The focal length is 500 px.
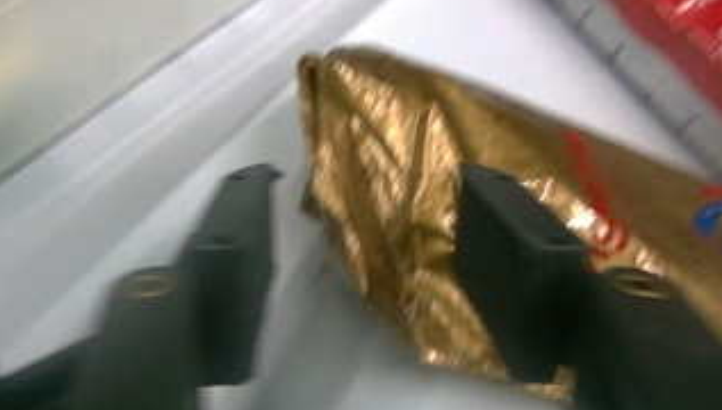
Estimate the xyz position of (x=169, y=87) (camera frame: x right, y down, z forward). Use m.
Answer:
(-0.057, -0.035, 0.146)

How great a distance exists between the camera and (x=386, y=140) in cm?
10.5

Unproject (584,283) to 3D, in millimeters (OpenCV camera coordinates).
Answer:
(33, 12, 76)

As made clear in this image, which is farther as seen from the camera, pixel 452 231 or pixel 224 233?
pixel 452 231

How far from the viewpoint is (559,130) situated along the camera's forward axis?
0.415 feet

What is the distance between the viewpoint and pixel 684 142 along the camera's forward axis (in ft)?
0.691

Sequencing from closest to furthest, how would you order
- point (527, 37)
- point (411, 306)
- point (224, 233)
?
1. point (224, 233)
2. point (411, 306)
3. point (527, 37)

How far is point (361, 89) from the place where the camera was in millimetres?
107

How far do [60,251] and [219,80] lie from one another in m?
0.070

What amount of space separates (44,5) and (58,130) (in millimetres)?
39

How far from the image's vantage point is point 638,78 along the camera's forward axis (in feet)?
0.682

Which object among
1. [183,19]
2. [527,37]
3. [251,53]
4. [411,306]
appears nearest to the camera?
[411,306]

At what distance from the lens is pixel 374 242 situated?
0.337ft

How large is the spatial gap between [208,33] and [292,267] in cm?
8.5

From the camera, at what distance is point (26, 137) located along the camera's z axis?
0.112 metres

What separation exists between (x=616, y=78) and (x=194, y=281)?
0.212 m

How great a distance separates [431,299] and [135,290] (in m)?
0.058

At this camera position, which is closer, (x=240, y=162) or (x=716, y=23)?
(x=240, y=162)

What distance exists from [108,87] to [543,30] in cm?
18.2

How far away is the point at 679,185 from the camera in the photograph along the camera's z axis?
133 millimetres

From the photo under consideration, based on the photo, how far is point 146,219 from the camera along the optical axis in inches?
4.82

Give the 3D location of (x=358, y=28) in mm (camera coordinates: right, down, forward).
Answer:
(-1, -66, 187)

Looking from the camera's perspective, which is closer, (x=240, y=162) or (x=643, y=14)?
(x=240, y=162)
